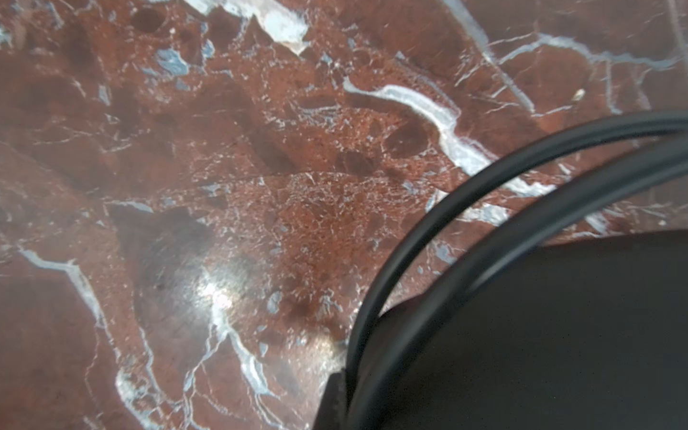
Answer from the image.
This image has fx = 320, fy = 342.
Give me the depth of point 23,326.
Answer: 0.125 m.
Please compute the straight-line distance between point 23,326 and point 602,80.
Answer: 0.244 m.
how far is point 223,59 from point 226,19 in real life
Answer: 0.013 m.
